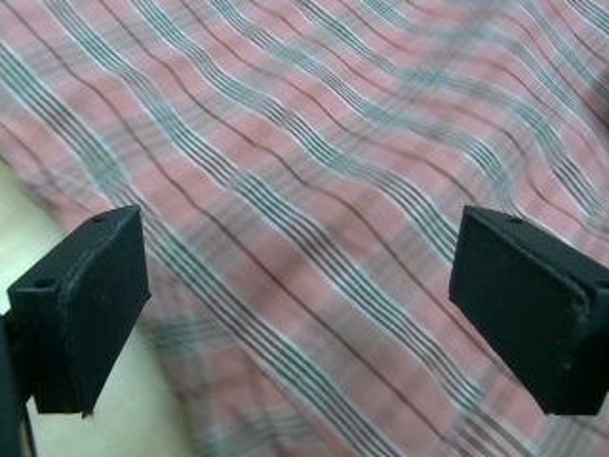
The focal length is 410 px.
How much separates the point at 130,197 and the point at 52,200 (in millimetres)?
26

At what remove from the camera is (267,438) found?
11.4 centimetres

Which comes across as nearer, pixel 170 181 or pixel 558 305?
pixel 558 305

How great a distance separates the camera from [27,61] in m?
0.159

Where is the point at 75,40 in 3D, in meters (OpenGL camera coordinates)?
(-0.100, 0.082, -0.171)

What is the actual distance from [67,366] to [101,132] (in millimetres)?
106

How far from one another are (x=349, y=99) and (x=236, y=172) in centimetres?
6.1

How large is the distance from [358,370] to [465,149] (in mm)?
102

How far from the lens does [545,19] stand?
0.225m

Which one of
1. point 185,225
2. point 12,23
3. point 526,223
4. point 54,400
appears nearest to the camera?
point 54,400

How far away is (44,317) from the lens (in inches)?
2.51

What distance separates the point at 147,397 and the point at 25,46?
0.497 ft

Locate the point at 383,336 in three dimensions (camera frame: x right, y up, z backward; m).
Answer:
(0.024, -0.034, -0.131)

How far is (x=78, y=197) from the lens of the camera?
5.29 inches

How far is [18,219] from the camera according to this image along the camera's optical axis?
134 mm

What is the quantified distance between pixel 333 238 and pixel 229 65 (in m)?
0.092

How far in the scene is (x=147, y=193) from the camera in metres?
0.141

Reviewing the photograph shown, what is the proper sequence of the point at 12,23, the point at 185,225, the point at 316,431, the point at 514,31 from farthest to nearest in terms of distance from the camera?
the point at 514,31 → the point at 12,23 → the point at 185,225 → the point at 316,431

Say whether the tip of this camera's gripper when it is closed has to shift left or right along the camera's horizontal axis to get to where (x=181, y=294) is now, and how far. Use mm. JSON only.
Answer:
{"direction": "left", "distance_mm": 38}

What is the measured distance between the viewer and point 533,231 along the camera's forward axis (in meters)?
0.092

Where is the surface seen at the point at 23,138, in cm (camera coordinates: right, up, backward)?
(-10.3, 3.3, -14.2)

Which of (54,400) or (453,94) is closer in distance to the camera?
(54,400)

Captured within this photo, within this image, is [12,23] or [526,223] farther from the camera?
[12,23]

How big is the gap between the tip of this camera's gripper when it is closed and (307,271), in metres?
0.026

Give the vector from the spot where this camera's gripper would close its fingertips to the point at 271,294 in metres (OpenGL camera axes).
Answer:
(-0.010, -0.014, -0.019)

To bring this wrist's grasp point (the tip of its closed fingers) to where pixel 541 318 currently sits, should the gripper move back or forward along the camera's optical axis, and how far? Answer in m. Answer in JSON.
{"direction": "back", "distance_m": 0.035}

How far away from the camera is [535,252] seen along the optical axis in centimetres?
8.2
